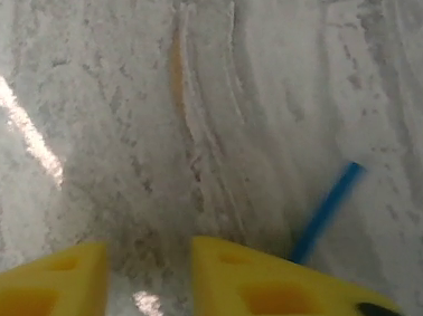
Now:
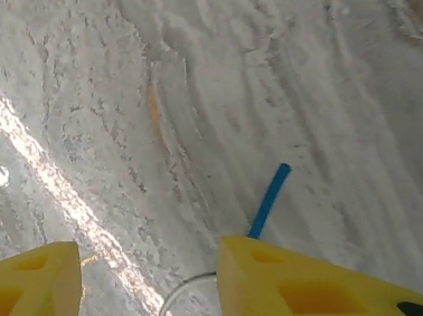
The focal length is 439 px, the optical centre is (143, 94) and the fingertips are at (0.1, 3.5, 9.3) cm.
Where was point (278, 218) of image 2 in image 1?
[338, 244]
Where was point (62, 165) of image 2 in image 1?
[33, 143]
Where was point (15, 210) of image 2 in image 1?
out of view
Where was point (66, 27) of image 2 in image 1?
out of view
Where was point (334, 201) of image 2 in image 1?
out of view
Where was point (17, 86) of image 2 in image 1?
out of view
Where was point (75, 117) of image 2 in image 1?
[58, 75]
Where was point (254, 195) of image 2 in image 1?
[307, 210]
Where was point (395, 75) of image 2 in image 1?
out of view
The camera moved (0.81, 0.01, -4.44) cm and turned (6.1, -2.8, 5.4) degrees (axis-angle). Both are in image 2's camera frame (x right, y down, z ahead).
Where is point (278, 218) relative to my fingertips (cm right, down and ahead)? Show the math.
Match in image 1: (338, 244)
Lens distortion: small
Without the rotation = (338, 244) rotated by (-6.1, 2.8, -5.4) degrees = (390, 281)
Parallax in x = 390 - 278 = 112 px
Pixels from centre = 390 - 143 = 247 px
Depth = (focal length × move right - pixels from centre × move ahead) / parallax = (439 × 0.81 - 247 × (-4.44)) / 112 = (355.59 - (-1096.68)) / 112 = 1452.27 / 112 = 13.0 cm
Right of the camera = (x - centre x) × depth / focal length = (278 - 143) × 13.0 / 439 = 4.0 cm
Down from the camera = (y - centre y) × depth / focal length = (218 - 94) × 13.0 / 439 = 3.7 cm
From the fingertips = (right, down, depth) - fingertips = (4.0, 3.7, 13.0) - (0.1, 3.5, 9.3) = (3.9, 0.2, 3.7) cm
Would the fingertips close on that exact spot? no
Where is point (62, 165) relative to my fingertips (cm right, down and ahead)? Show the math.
Match in image 1: (33, 143)
Lens distortion: small
Without the rotation = (33, 143) rotated by (-6.1, 2.8, -5.4) degrees = (61, 200)
Parallax in y = 200 - 165 = 35 px
Pixels from centre = 200 - 94 = 106 px
Depth = (focal length × move down - pixels from centre × move ahead) / parallax = (439 × 0.01 - 106 × (-4.44)) / 35 = (4.39 - (-470.64)) / 35 = 475.03 / 35 = 13.6 cm
Right of the camera = (x - centre x) × depth / focal length = (62 - 143) × 13.6 / 439 = -2.5 cm
Down from the camera = (y - centre y) × depth / focal length = (165 - 94) × 13.6 / 439 = 2.2 cm
From the fingertips = (right, down, depth) - fingertips = (-2.5, 2.2, 13.6) - (0.1, 3.5, 9.3) = (-2.6, -1.3, 4.3) cm
Would the fingertips close on that exact spot? no
